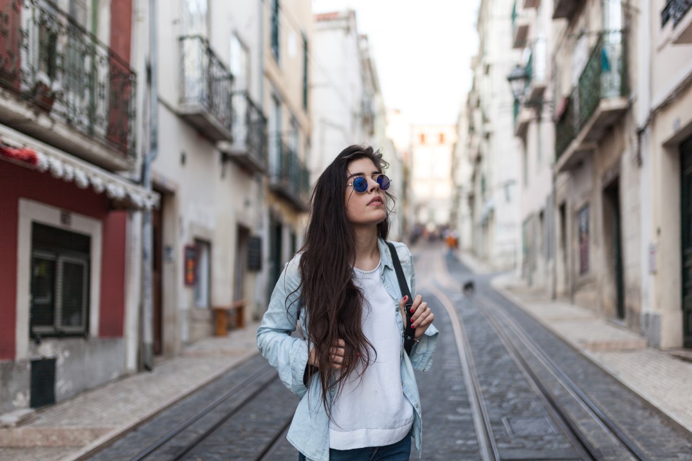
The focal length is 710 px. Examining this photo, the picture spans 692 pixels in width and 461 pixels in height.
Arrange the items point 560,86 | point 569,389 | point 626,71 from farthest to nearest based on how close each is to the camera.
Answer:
point 560,86
point 626,71
point 569,389

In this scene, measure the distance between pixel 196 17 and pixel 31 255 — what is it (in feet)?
22.9

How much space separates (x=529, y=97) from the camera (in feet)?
68.8

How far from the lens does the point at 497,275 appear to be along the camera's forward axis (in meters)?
29.8

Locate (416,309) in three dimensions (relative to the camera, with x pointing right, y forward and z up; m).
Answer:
(0.24, 2.47, -0.27)

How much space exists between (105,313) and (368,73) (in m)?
38.6

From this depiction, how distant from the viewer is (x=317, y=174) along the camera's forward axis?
2969 centimetres

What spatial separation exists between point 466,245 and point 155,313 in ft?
150

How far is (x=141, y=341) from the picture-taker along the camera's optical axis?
1006 centimetres

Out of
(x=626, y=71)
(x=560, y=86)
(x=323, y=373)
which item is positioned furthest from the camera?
(x=560, y=86)

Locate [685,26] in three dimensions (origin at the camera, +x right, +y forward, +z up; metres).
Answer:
(3.81, 8.02, 2.29)

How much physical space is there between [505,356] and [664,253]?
8.46 ft

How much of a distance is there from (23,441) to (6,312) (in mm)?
1451

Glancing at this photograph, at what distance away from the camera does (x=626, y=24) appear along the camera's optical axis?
11461mm

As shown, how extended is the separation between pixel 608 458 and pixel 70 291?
20.9 feet

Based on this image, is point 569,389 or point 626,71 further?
point 626,71

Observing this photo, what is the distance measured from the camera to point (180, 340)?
12.0 metres

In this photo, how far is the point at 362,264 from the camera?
2570 mm

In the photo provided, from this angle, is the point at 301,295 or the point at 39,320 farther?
the point at 39,320

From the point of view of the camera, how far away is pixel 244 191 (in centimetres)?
1666

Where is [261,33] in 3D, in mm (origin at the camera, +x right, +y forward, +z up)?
(-2086, 17641, 4863)

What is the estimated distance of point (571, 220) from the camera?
17.1 metres
